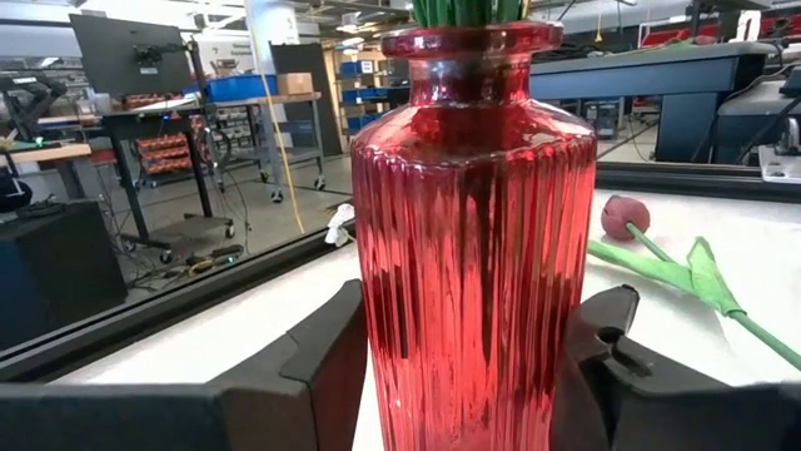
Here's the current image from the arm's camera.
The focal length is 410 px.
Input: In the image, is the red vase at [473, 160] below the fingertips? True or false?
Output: False.
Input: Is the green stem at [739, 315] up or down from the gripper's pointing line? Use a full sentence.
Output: In gripper coordinates, pointing straight at the green stem at [739, 315] requires the gripper to move down.
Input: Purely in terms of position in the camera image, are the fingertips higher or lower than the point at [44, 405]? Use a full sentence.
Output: The fingertips are higher in the camera image.
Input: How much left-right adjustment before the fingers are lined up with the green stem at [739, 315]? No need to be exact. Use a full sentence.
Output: The sideways correction needed to align the end effector with the green stem at [739, 315] is 14 cm right.
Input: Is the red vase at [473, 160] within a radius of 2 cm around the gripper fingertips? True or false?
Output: false
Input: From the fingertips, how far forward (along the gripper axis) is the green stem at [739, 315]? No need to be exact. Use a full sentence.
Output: The along-axis distance from the fingertips to the green stem at [739, 315] works out to 6 cm.
